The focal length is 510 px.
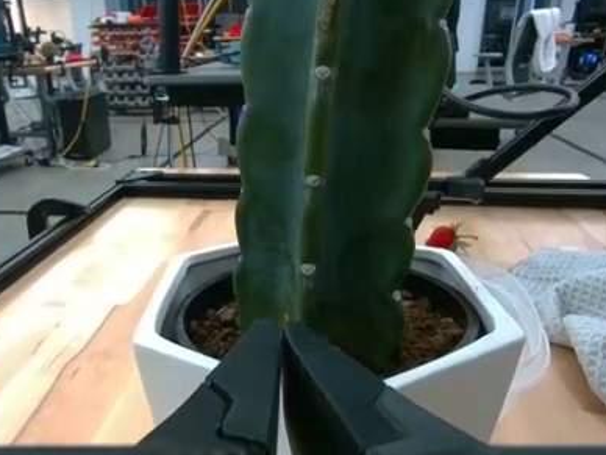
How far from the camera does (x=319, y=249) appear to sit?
168 millimetres

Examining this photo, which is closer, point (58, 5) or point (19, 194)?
point (19, 194)

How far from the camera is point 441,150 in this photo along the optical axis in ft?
3.54

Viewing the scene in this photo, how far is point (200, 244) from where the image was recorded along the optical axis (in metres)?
0.59

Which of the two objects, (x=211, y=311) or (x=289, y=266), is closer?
(x=289, y=266)

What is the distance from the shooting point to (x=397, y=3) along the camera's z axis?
147 millimetres

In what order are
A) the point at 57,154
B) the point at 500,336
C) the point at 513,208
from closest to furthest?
the point at 500,336 < the point at 513,208 < the point at 57,154

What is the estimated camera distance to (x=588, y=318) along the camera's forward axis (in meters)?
0.40

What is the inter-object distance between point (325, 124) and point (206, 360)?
82mm

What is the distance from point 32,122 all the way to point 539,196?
419.5cm

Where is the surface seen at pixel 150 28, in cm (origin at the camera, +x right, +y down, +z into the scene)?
(-135.7, -176.3, 442.7)

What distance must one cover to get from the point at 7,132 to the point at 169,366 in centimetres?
445.4

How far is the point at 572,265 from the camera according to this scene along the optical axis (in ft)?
1.64

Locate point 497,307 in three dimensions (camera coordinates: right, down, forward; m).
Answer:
(0.069, 0.029, 0.192)

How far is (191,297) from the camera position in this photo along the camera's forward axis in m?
0.21

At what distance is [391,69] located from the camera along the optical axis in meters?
0.15

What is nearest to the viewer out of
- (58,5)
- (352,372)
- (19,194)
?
(352,372)

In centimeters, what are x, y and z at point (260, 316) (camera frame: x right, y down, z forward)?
(-1.8, 3.6, 20.3)

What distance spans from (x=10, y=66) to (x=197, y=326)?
4.12 metres

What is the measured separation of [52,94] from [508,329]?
423.7cm

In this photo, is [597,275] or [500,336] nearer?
[500,336]

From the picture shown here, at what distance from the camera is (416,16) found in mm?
150

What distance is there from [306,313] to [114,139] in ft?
15.39
